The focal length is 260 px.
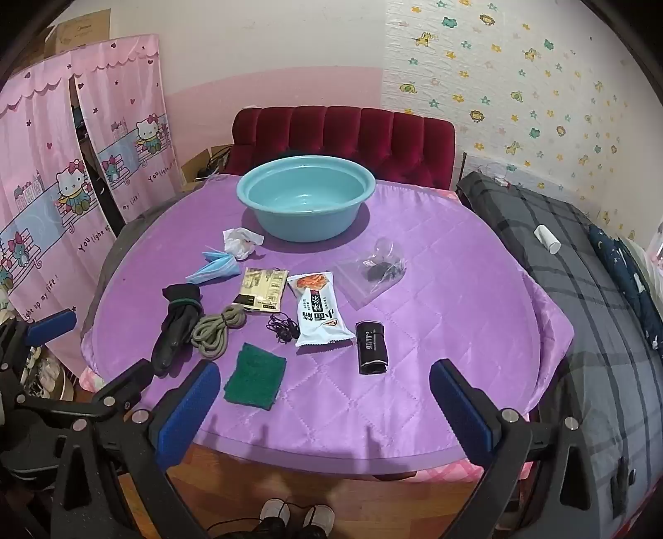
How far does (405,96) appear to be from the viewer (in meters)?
1.060

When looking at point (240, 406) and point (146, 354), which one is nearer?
point (240, 406)

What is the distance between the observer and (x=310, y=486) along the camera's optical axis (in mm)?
749

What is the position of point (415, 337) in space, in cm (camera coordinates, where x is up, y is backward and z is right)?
(-6.8, -33.0, 12.1)

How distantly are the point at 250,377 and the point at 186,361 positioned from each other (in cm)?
10.4

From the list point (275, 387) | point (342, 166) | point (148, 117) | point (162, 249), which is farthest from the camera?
point (148, 117)

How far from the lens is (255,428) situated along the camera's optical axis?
252 mm

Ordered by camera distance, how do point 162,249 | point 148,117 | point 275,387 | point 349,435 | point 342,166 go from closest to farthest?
point 349,435, point 275,387, point 162,249, point 342,166, point 148,117

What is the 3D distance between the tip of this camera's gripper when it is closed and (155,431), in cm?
9.1

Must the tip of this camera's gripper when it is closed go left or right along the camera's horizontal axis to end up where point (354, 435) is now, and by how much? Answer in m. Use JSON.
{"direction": "right", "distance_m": 0.029}

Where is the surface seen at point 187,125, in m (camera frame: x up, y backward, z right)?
(1.086, -1.266, -0.933)

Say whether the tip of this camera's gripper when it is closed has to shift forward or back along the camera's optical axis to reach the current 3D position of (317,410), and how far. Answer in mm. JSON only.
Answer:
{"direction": "forward", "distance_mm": 141}

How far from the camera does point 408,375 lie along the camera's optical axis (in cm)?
29.4

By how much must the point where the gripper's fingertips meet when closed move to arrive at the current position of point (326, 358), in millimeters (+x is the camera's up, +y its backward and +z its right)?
(-54, -188, -2)

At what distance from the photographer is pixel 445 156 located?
111.9cm

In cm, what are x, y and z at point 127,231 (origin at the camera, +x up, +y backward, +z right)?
(14.1, -47.9, -49.8)

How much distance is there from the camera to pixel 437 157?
1135 millimetres

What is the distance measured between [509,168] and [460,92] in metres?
0.570

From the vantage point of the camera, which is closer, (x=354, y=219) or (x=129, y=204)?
(x=354, y=219)

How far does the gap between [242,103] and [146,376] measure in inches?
63.57

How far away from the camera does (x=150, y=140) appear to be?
1101 millimetres

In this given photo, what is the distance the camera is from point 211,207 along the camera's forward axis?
56.4 centimetres

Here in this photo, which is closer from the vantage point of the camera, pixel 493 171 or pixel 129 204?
pixel 129 204

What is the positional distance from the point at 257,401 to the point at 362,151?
128.3 centimetres

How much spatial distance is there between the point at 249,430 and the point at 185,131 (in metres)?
1.830

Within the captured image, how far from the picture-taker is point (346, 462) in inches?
8.97

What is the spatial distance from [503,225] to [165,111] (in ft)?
6.836
